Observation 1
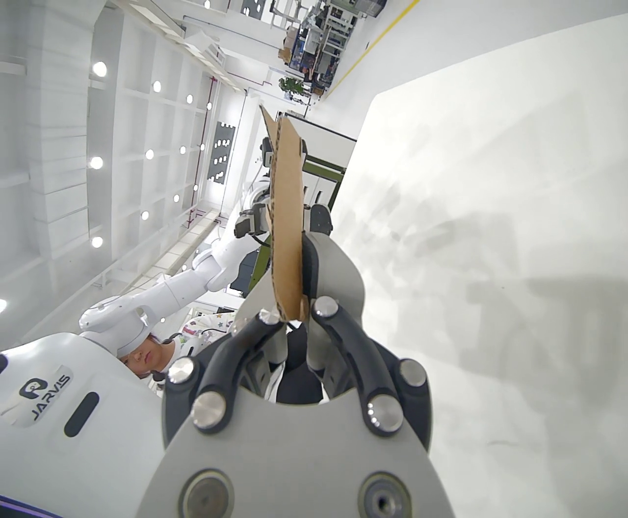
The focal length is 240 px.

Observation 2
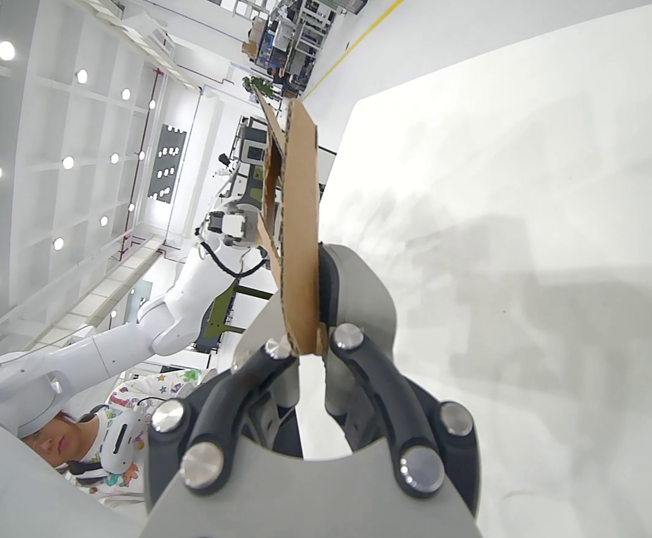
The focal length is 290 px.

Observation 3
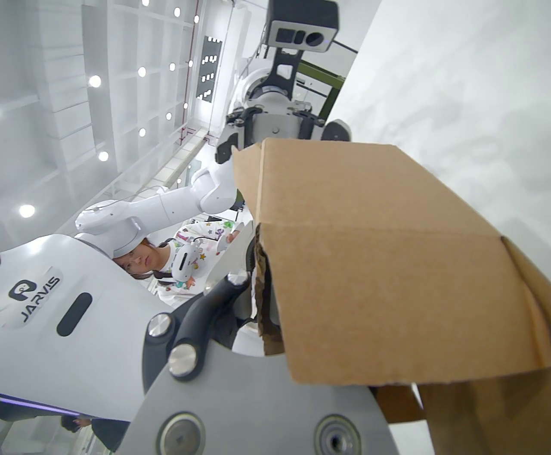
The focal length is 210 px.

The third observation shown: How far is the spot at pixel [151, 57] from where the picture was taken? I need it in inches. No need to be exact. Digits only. 179
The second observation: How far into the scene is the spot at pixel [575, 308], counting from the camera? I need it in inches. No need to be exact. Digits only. 6
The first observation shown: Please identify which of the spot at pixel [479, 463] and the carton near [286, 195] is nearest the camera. carton near [286, 195]
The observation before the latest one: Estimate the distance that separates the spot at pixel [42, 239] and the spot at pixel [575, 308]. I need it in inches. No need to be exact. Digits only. 251
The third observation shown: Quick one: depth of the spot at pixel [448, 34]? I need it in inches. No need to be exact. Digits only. 9
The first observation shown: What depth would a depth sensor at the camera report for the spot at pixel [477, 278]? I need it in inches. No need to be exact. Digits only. 8
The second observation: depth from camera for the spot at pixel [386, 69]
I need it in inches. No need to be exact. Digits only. 83
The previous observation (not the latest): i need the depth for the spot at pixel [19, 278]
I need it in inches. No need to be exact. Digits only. 166
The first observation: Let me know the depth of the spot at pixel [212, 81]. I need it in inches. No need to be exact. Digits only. 230
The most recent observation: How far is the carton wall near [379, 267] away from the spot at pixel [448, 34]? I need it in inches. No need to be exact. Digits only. 13
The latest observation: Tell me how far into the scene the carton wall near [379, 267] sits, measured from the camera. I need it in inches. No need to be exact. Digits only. 2
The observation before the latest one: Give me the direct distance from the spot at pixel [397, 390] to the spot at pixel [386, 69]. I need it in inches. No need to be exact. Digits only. 102
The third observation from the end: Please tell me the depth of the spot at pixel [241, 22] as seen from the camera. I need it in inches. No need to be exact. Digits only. 162
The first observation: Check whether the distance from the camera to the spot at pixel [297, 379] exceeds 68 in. no
